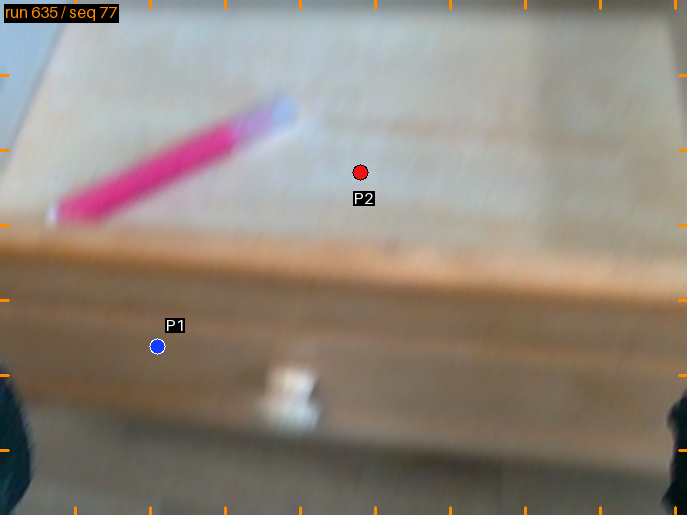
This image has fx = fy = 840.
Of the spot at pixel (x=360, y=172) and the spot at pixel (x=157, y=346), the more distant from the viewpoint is the spot at pixel (x=360, y=172).
